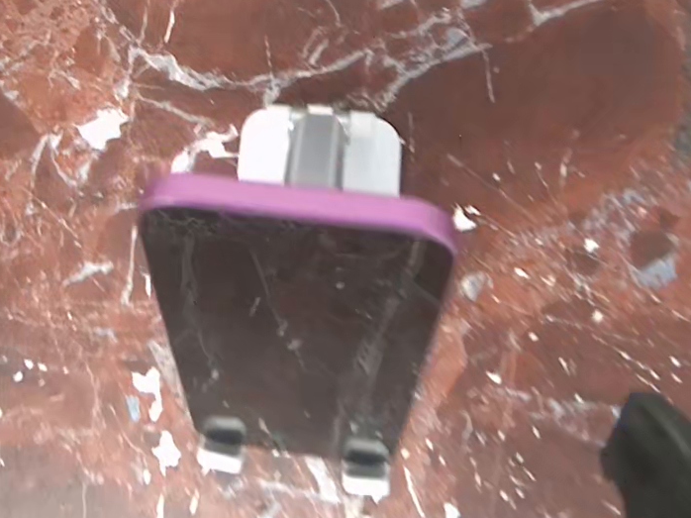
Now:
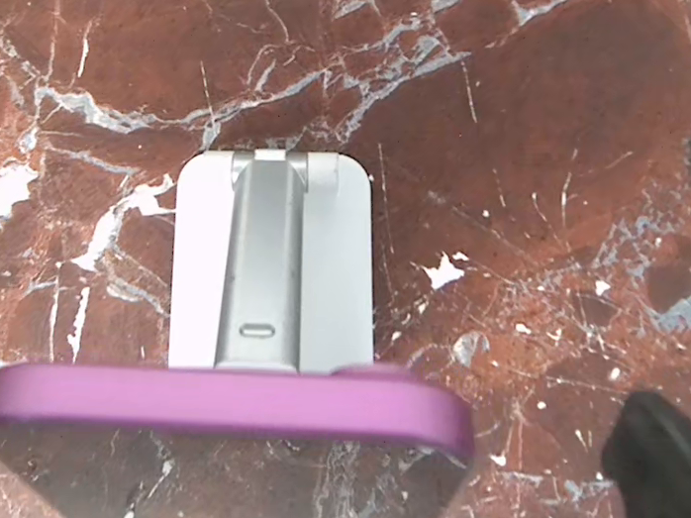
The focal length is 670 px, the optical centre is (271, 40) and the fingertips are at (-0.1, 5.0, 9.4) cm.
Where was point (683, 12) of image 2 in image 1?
[677, 23]
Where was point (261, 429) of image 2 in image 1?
[323, 222]
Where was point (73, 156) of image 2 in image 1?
[157, 106]
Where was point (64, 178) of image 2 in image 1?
[149, 122]
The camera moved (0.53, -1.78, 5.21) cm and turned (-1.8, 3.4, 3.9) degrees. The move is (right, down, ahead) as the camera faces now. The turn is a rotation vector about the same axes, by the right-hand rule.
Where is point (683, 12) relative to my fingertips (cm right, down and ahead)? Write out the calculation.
Match in image 1: (677, 23)
Lens distortion: small
With the camera's turn undone = (677, 23) rotated by (1.8, -3.4, -3.9) degrees = (622, -23)
Shift in x = 622 - 683 = -61 px
Pixels from centre = 622 - 271 = 351 px
Depth = (focal length × move right - pixels from centre × move ahead) / shift = (670 × 0.53 - 351 × 5.21) / (-61) = (355.1 - 1828.71) / (-61) = -1473.61 / (-61) = 24.2 cm
Right of the camera = (x - centre x) × depth / focal length = (683 - 271) × 24.2 / 670 = 14.9 cm
Down from the camera = (y - centre y) × depth / focal length = (12 - 40) × 24.2 / 670 = -1.0 cm
Offset = (right, down, depth) - fingertips = (14.9, -1.0, 24.2) - (-0.1, 5.0, 9.4) = (15.0, -6.0, 14.8) cm
If I closed now, would that point be between the fingertips? no
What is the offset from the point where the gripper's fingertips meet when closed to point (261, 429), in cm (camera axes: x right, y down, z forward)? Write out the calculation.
Match in image 1: (323, 222)
Lens distortion: small
With the camera's turn undone = (323, 222) rotated by (1.8, -3.4, -3.9) degrees = (294, 196)
Shift in y = 196 - 429 = -233 px
Pixels from centre = 196 - 40 = 156 px
Depth = (focal length × move down - pixels from centre × move ahead) / shift = (670 × (-1.78) - 156 × 5.21) / (-233) = (-1192.6 - 812.76) / (-233) = -2005.36 / (-233) = 8.6 cm
Right of the camera ≈ -0.1 cm
Down from the camera ≈ 4.7 cm
Offset = (right, down, depth) - fingertips = (-0.1, 4.7, 8.6) - (-0.1, 5.0, 9.4) = (0.0, -0.3, -0.8) cm
If I closed now, would that point be between the fingertips? yes
